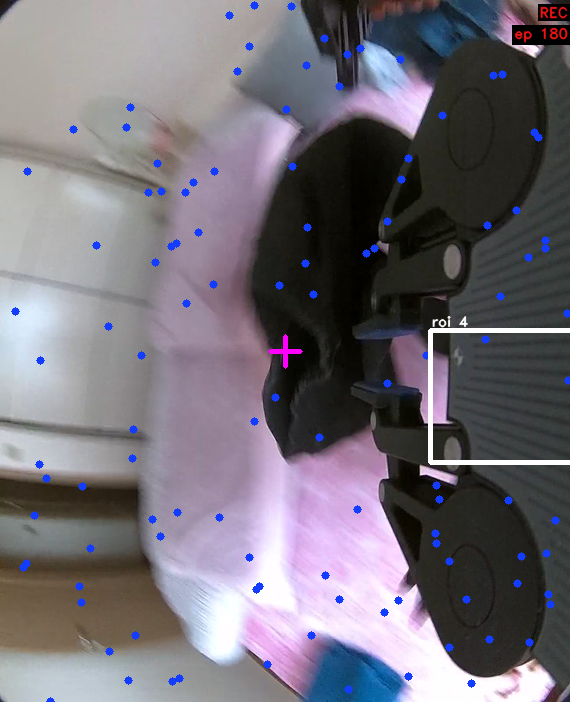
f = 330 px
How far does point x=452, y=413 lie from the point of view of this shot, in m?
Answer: 0.06 meters
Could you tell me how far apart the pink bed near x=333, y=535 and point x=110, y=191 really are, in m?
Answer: 2.52 meters
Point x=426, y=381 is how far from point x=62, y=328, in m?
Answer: 2.08 meters
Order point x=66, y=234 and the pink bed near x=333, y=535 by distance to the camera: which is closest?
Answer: the pink bed near x=333, y=535
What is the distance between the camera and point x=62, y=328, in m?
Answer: 1.78 meters
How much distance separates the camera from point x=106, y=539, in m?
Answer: 2.43 meters
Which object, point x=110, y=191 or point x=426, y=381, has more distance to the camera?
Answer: point x=110, y=191
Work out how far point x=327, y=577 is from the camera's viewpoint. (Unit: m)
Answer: 0.66 meters
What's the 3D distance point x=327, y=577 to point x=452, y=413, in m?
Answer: 0.79 meters
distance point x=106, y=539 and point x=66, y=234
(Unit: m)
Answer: 2.64 meters
